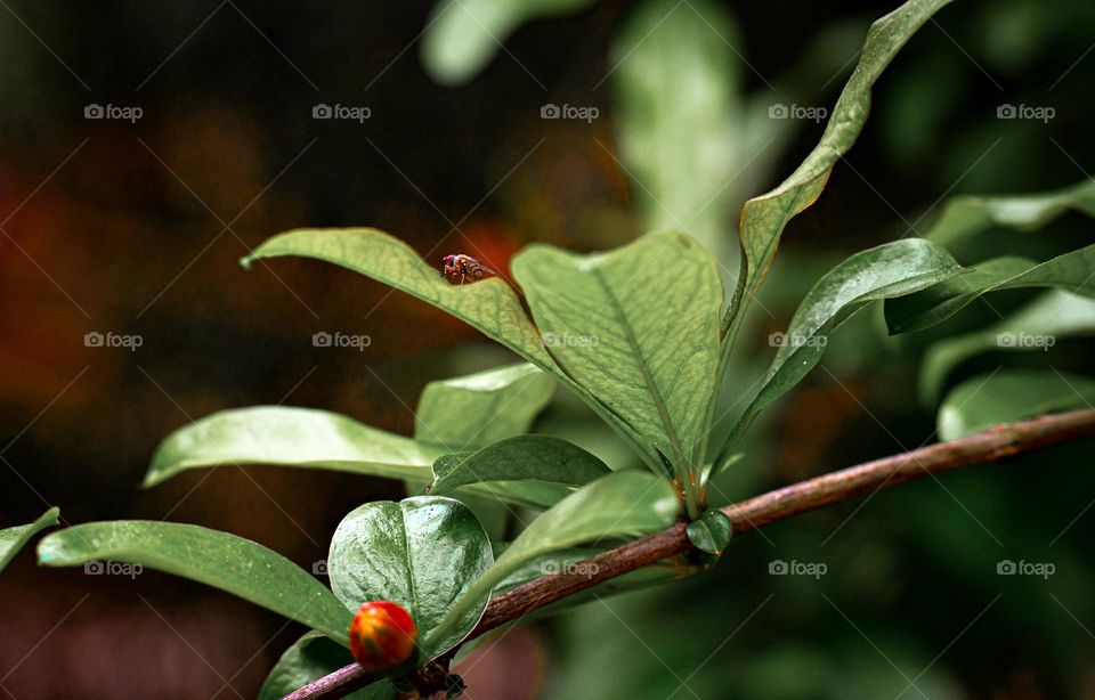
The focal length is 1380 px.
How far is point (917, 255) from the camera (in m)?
0.18
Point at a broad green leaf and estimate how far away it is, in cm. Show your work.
Location: (439, 293)
Edge pixels: (289, 232), (651, 457)
Size in the image = sqrt((651 - 289)^2 + (457 - 232)^2) = 426 px
Real size: about 5.3 cm
Distance = focal length * real size / size in the image = 1380 * 5.3 / 426 = 17.2 cm
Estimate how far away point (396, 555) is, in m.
0.18
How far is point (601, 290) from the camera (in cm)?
15.7
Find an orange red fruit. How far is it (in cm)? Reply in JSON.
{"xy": [382, 636], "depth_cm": 16.3}
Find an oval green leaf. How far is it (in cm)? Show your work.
Location: (204, 566)
Edge pixels: (42, 538), (353, 613)
Size in the image = sqrt((353 - 42)^2 + (613 - 538)^2) = 320 px
Real size: about 3.8 cm
Distance = focal length * real size / size in the image = 1380 * 3.8 / 320 = 16.4 cm
